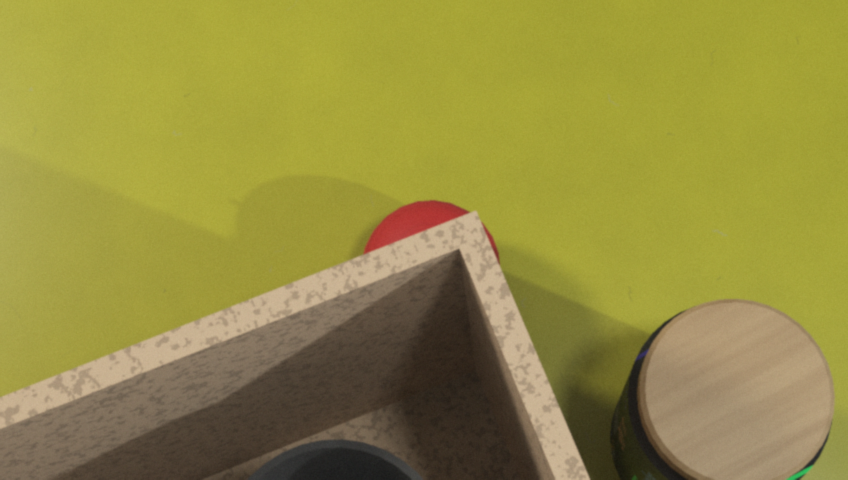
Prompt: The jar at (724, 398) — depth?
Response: roughly 54.4 centimeters

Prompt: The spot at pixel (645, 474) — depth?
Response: roughly 59.0 centimeters

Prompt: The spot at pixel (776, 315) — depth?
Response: roughly 55.2 centimeters

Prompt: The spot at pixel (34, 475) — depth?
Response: roughly 54.9 centimeters

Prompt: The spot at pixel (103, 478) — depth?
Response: roughly 59.9 centimeters

